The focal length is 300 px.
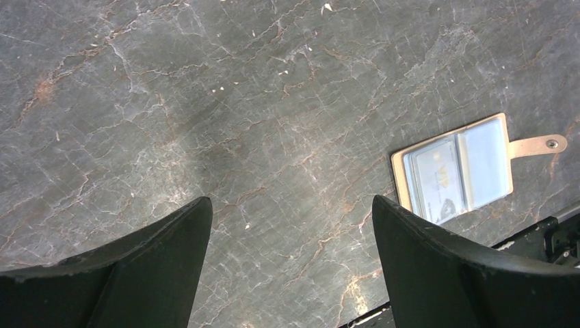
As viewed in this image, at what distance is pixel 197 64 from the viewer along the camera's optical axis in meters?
0.254

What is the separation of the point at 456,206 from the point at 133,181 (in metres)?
0.343

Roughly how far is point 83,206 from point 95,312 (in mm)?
233

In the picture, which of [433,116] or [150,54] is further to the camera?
[433,116]

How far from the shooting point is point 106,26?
231 millimetres

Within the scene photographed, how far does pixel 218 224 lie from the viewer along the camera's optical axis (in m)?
0.282

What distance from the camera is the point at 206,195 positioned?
0.902 ft

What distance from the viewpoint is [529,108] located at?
1.179 ft

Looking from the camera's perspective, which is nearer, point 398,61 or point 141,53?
point 141,53

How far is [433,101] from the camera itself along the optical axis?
322mm

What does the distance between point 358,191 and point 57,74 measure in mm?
286

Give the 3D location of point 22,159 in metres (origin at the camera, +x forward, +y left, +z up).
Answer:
(0.232, 0.215, 0.004)

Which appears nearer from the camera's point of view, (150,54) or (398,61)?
(150,54)

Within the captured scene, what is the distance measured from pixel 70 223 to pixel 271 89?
208 mm

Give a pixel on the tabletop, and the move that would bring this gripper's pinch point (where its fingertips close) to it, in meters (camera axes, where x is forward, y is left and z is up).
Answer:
(205,102), offset (0.111, 0.077, 0.073)

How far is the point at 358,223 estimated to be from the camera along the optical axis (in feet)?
1.060

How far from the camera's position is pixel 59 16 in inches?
8.76

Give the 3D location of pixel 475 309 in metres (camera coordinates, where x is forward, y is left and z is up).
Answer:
(0.064, -0.040, -0.032)
